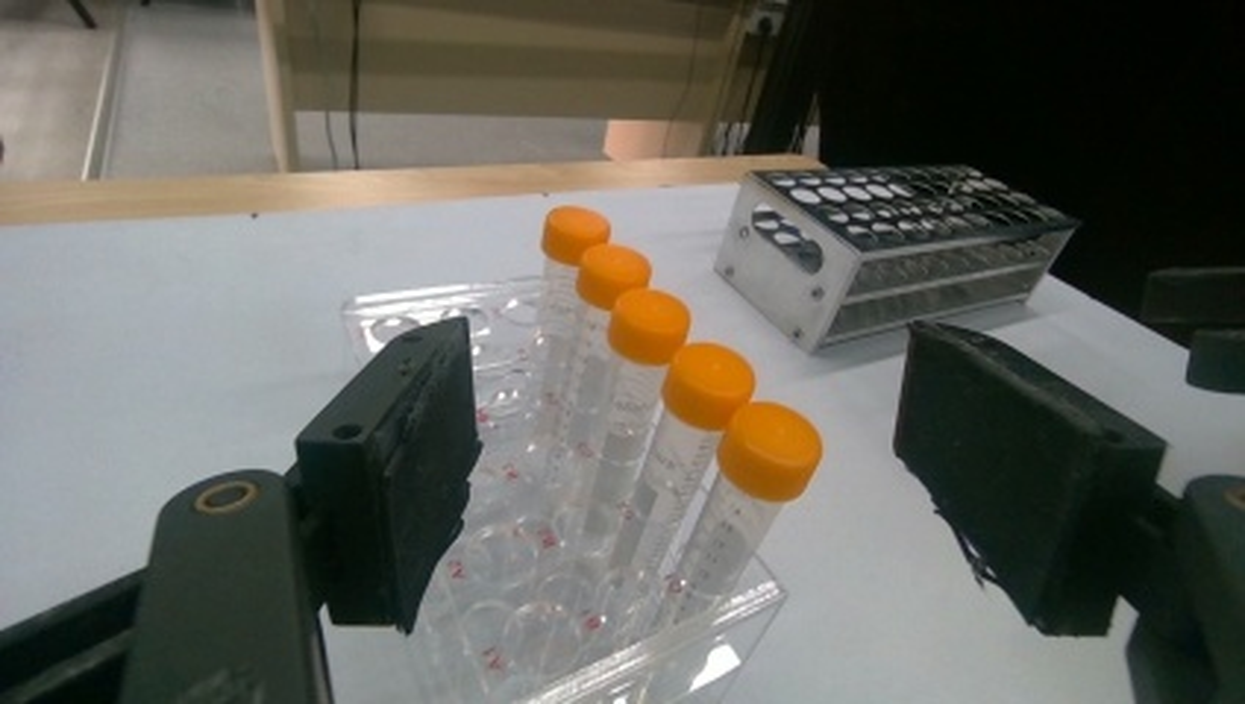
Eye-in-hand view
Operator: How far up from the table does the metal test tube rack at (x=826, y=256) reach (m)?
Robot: 0.073 m
